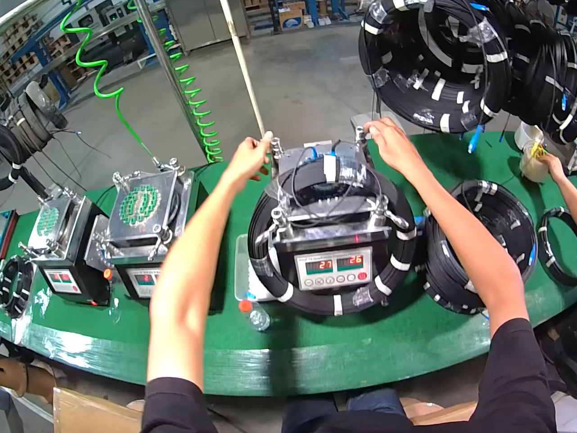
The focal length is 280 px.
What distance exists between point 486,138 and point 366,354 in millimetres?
887

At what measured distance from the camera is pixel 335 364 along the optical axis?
0.567m

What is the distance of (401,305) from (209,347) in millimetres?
485

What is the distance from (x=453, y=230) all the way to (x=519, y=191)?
0.636m

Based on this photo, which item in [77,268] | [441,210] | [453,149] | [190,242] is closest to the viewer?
[190,242]

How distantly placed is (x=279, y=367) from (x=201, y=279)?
38.0 centimetres

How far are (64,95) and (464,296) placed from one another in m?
7.343

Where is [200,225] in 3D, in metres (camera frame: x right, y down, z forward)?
(-0.122, 0.013, 0.374)

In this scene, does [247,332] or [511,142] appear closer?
[247,332]

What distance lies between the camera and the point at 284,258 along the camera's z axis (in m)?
0.546

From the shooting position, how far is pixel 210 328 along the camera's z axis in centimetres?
65.2

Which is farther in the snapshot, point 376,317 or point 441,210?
point 376,317

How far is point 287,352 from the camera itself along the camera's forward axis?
602mm

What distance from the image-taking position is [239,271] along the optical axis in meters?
0.677

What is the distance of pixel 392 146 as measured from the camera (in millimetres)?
464

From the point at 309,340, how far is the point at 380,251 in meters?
0.268

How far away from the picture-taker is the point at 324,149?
547 mm

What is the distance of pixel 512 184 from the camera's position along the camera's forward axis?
0.711 meters

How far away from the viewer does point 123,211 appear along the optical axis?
54.4cm

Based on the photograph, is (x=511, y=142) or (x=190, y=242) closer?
(x=190, y=242)

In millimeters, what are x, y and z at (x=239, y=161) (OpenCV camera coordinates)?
(-89, -99, 491)

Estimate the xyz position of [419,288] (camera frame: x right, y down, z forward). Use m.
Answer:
(0.321, 0.178, 0.610)

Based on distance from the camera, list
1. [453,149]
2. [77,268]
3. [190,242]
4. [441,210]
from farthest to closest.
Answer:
[453,149], [77,268], [441,210], [190,242]
